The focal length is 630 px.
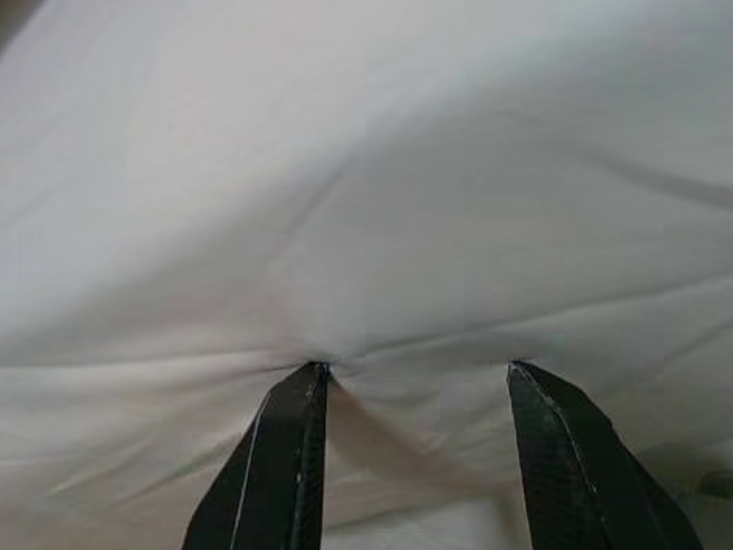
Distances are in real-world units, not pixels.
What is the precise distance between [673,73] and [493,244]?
0.096 ft

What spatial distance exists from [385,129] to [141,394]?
0.068m

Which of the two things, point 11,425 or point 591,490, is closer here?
point 591,490

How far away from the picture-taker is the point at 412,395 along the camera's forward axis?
0.118m

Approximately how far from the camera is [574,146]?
0.075m

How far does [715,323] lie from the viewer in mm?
103

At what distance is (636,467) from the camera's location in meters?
0.080

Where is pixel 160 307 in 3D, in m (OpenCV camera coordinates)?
(-0.032, 0.005, 0.097)

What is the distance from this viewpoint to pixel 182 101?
0.093 m

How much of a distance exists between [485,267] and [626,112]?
0.092 ft

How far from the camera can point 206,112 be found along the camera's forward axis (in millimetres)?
90

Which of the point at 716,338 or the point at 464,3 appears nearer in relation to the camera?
the point at 464,3

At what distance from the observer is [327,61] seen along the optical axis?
82 millimetres

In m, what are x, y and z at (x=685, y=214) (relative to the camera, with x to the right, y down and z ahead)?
(0.043, -0.008, 0.084)

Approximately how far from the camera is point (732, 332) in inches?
4.14

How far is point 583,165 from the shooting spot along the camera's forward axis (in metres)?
0.077

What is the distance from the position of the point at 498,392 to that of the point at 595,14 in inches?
2.73

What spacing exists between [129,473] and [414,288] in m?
0.086

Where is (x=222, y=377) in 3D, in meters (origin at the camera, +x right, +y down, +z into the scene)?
(-0.025, 0.018, 0.110)
